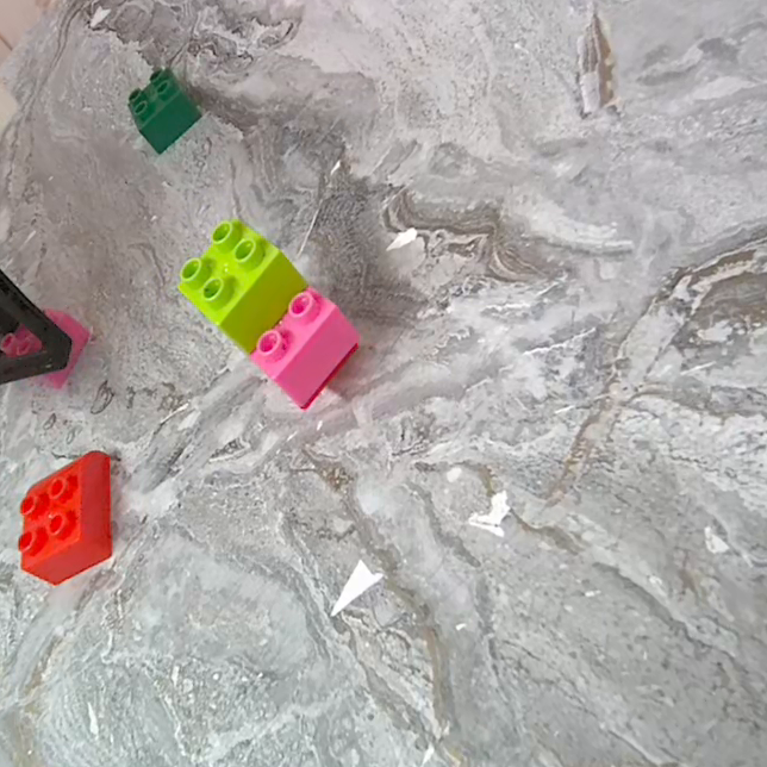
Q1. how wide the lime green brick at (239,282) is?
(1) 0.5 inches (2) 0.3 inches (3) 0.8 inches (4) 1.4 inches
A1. 4

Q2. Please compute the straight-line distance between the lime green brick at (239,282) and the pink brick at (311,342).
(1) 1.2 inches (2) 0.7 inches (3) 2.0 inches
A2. 1

